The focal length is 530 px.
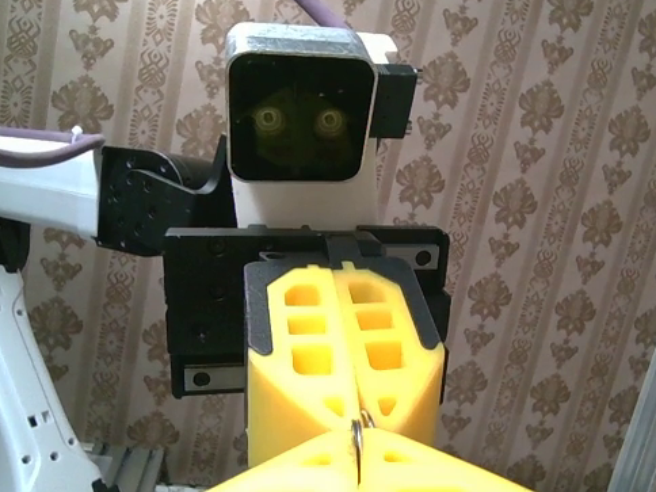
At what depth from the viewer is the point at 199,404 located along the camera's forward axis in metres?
0.715

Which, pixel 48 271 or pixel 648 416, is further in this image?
pixel 648 416

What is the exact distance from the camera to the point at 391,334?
0.450ft

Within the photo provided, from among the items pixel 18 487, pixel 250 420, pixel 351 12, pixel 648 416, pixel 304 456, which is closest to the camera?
pixel 304 456

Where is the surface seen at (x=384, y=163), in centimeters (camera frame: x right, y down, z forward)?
(7.3, -10.7, 68.9)

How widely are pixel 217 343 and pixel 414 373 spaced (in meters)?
0.080

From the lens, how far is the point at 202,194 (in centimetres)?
26.4

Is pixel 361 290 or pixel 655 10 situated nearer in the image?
pixel 361 290

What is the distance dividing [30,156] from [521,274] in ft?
2.062

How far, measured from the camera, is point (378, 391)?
120 millimetres

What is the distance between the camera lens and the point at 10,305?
1.323 feet

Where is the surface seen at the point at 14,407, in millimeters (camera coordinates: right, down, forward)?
(-220, 113, 376)

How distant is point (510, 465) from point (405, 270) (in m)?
0.771

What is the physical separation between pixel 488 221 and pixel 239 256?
23.96 inches

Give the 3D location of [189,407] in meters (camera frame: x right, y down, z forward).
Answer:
(-0.186, 0.217, 0.714)

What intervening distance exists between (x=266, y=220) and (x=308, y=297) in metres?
0.043

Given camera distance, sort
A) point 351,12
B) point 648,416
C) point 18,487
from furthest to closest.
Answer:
point 648,416
point 351,12
point 18,487

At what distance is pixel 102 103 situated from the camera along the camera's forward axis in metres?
0.630

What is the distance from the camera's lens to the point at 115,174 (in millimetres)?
292

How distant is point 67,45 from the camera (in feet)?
2.011

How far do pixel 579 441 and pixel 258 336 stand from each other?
85.1 centimetres

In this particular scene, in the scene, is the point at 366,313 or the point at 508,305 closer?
the point at 366,313

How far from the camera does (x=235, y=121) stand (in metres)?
0.157
